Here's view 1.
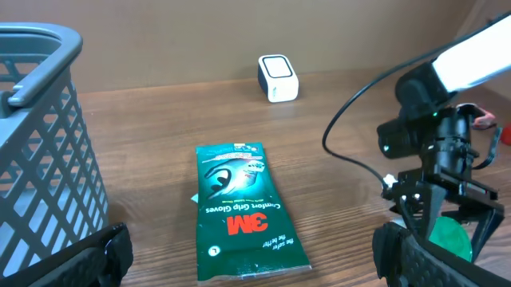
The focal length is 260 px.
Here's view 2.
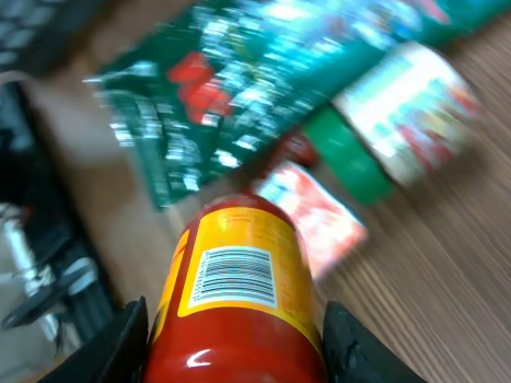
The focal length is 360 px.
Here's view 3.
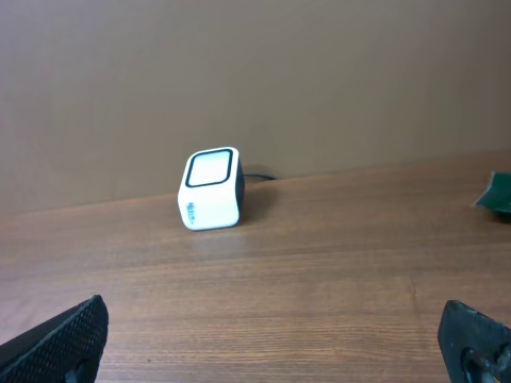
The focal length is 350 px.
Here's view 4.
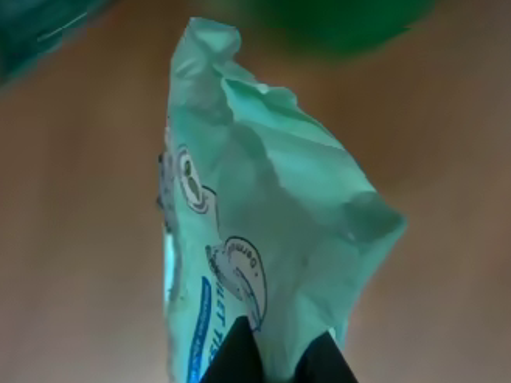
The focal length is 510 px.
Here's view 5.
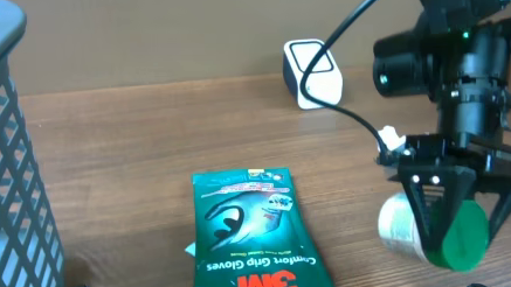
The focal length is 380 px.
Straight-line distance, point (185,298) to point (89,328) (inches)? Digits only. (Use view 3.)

12.8

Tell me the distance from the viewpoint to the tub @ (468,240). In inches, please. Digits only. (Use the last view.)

12.5

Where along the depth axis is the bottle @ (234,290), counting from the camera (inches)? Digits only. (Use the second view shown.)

3.3

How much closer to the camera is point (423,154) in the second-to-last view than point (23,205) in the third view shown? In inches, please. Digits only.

21.6

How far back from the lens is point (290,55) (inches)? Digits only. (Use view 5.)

28.2

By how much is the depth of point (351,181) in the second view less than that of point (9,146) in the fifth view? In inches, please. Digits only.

2.6

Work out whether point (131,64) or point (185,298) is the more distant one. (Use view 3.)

point (131,64)

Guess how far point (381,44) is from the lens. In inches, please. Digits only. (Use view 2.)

9.4

